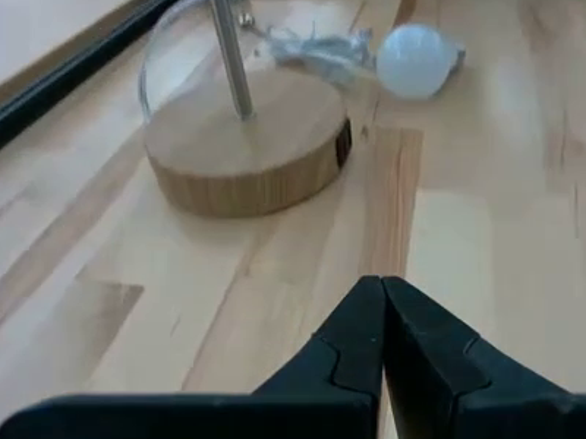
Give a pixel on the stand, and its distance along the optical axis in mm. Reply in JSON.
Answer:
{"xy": [249, 151], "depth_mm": 300}

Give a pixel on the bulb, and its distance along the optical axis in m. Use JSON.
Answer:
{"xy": [415, 59], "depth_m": 0.359}

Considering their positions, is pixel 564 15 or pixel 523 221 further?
pixel 564 15

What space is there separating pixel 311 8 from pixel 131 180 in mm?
347

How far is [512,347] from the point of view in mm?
210

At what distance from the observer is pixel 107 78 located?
19.22 inches

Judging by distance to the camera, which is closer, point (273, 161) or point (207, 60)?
point (273, 161)

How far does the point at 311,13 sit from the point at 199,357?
45.1cm

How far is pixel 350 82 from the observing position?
1.369 ft

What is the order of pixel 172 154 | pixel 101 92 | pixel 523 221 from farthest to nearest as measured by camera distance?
pixel 101 92 → pixel 172 154 → pixel 523 221

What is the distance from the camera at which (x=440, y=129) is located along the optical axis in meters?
0.346

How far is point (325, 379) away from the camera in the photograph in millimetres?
60

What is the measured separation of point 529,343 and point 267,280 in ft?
0.445

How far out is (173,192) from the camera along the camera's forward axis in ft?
1.018

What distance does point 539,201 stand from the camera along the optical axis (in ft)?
0.907

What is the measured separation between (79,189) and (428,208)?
0.243m

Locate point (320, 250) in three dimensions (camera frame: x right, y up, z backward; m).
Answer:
(0.016, -0.018, -0.273)

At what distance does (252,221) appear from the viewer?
0.299m

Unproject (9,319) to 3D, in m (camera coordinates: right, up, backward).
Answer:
(-0.151, -0.054, -0.269)
